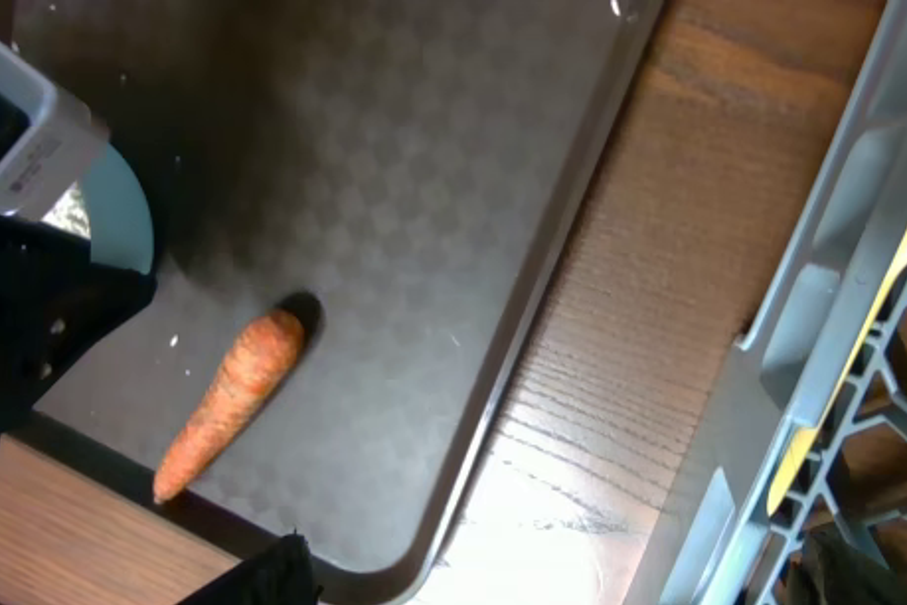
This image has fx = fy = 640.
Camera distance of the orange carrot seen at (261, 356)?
0.277 metres

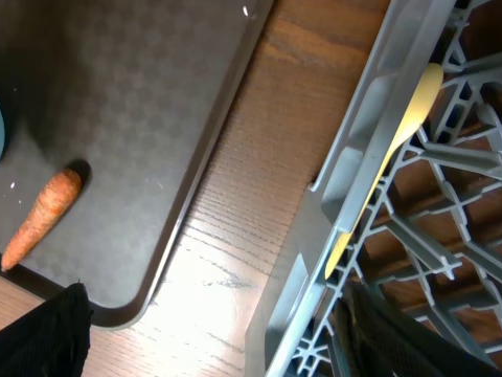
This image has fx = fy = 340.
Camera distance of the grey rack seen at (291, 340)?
0.182 metres

